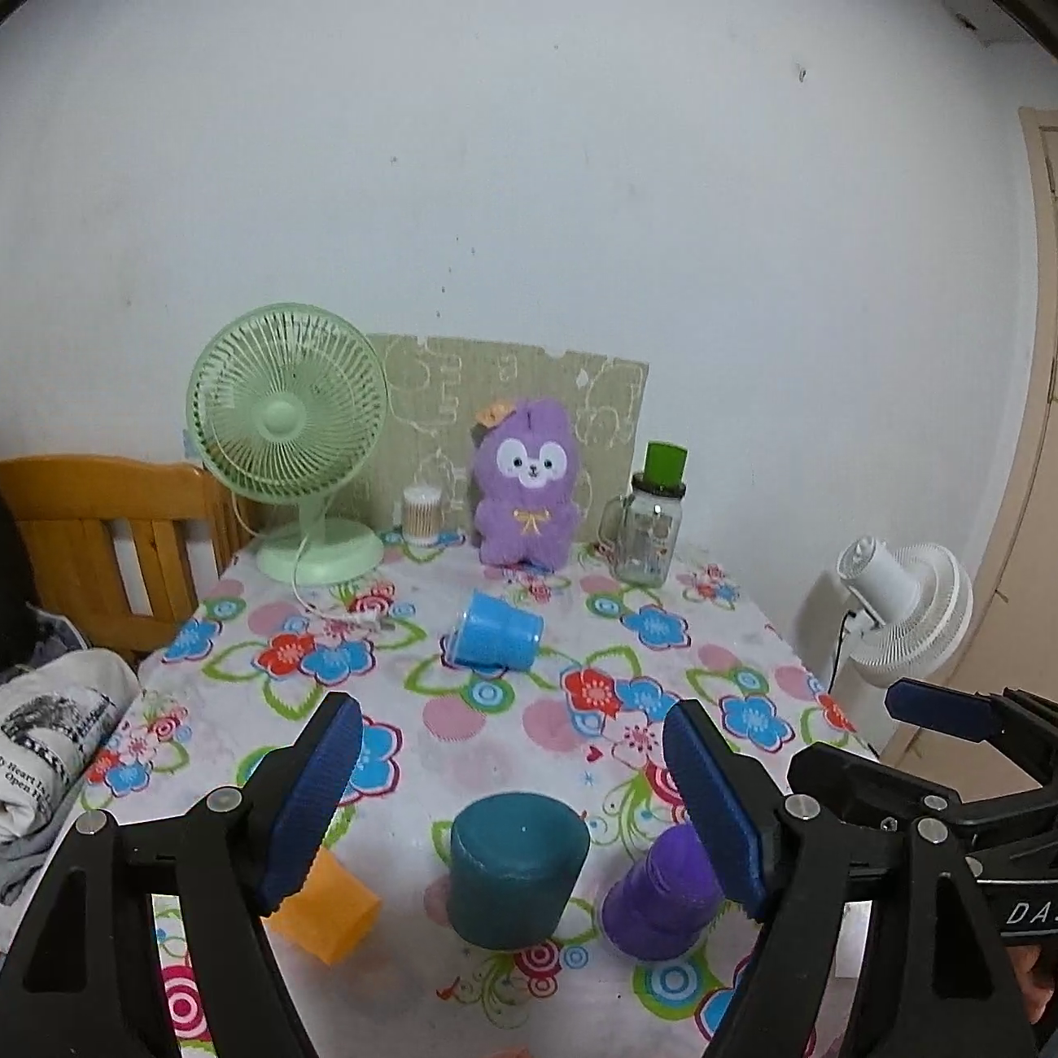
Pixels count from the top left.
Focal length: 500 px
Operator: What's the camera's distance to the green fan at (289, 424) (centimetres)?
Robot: I'd say 43.9 centimetres.
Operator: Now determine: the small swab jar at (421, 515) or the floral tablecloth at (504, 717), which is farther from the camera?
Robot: That would be the small swab jar.
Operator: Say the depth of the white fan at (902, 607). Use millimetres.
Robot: I'd estimate 663 millimetres.
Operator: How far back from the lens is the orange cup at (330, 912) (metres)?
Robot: 0.197 metres, roughly.
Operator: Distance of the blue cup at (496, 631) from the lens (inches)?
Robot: Depth: 17.5 inches.
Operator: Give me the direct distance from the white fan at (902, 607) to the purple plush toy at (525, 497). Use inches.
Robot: Close to 26.7 inches.
